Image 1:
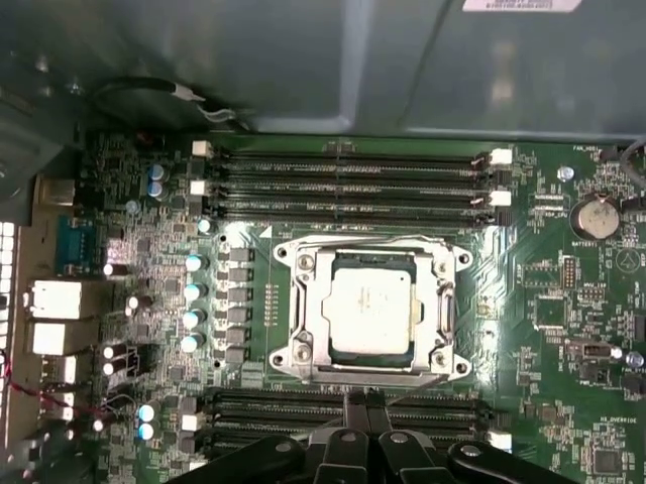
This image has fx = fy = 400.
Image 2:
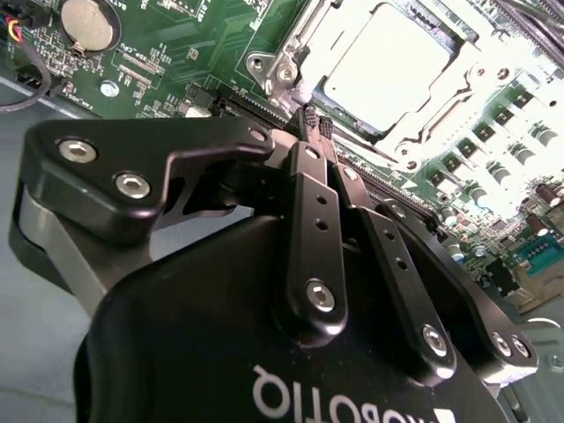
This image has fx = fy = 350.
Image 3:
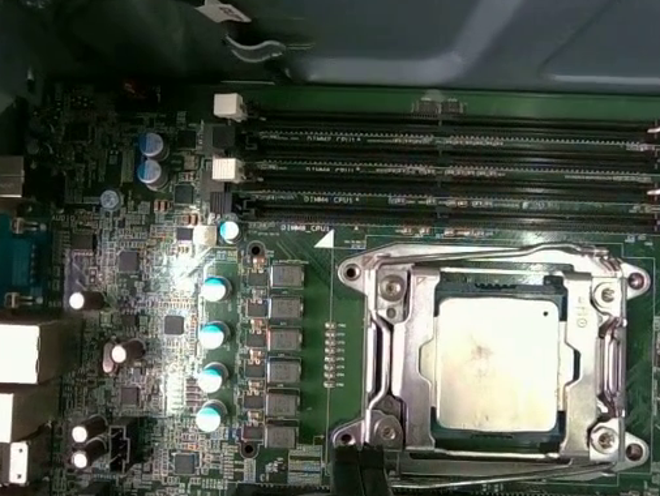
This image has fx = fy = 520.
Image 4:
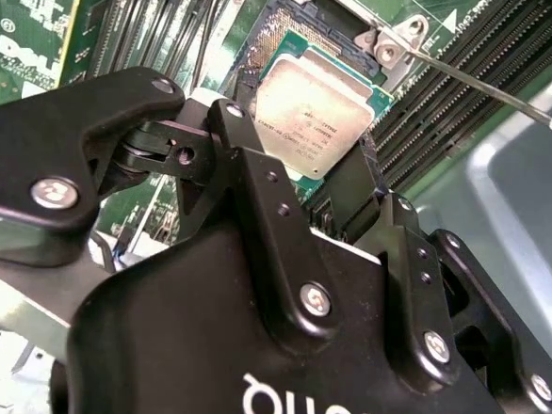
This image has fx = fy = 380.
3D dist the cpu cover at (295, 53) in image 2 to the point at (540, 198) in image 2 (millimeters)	161
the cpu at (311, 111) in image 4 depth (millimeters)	143
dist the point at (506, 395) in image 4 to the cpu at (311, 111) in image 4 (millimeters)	106
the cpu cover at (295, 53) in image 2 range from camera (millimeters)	145
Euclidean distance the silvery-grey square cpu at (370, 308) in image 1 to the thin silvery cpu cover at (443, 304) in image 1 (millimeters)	37
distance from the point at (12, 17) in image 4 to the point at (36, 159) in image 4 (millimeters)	125
